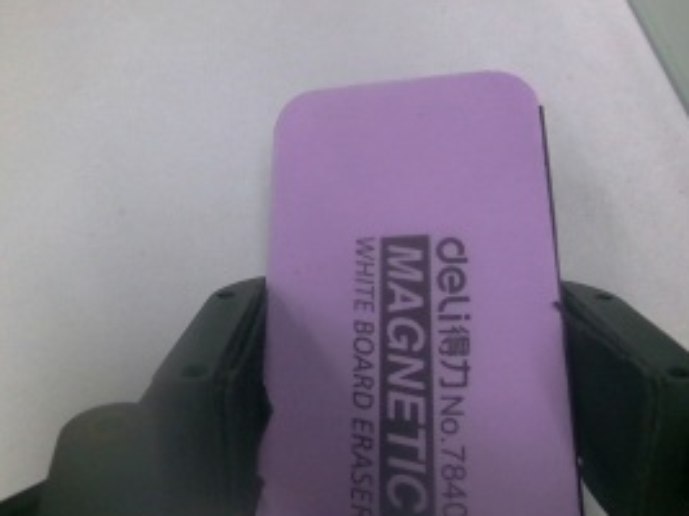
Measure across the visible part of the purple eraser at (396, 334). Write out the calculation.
True size ≈ 4.2 cm
Endpoints: (269, 334), (561, 334)
Size in the image = 561 − 269 = 292 px
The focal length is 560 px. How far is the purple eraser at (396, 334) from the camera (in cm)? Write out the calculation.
Distance = focal length × true size / size in the image = 560 × 4.2 / 292 = 8.1 cm
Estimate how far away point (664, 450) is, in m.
0.066
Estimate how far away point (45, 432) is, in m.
0.124
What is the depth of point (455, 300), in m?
0.080
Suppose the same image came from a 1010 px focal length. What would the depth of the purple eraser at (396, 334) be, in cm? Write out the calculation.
Distance = focal length × true size / size in the image = 1010 × 4.2 / 292 = 14.5 cm
